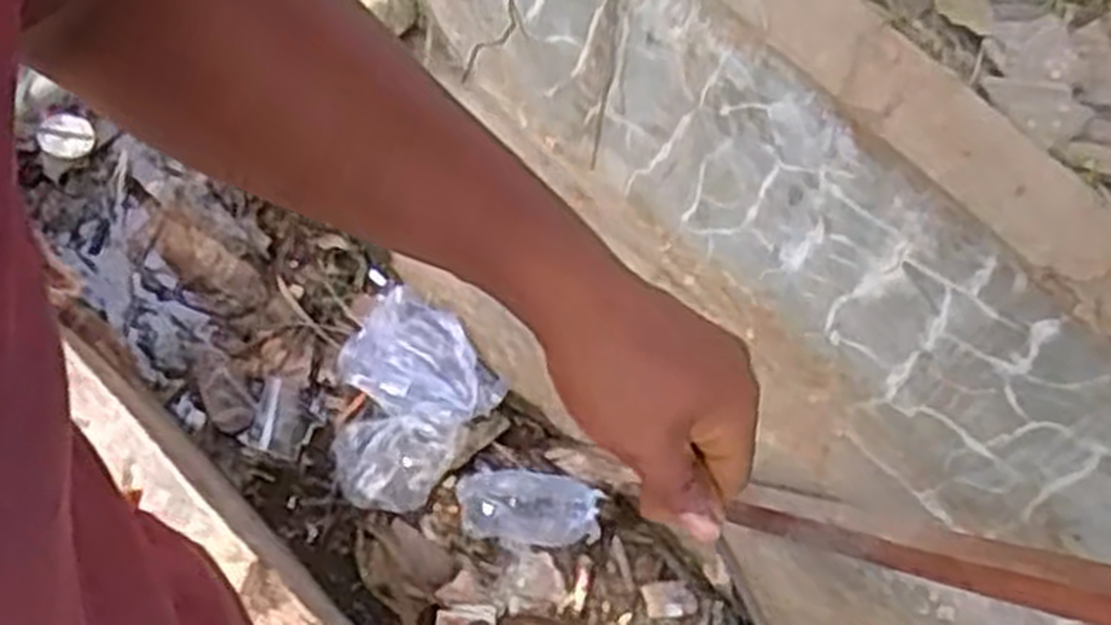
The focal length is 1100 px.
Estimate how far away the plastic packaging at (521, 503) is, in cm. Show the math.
Endpoints: (455, 494), (598, 517)
Physical size ≈ 24.3 cm
Apparent size = sqrt((598 - 455)^2 + (517 - 494)^2) = 145 px
Depth = focal length * physical size / apparent size = 1100 * 24.3 / 145 = 184.3 cm
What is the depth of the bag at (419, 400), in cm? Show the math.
Endpoints: (402, 286), (402, 512)
Physical size ≈ 38.6 cm
Apparent size = 512 - 286 = 226 px
Depth = focal length * physical size / apparent size = 1100 * 38.6 / 226 = 187.9 cm
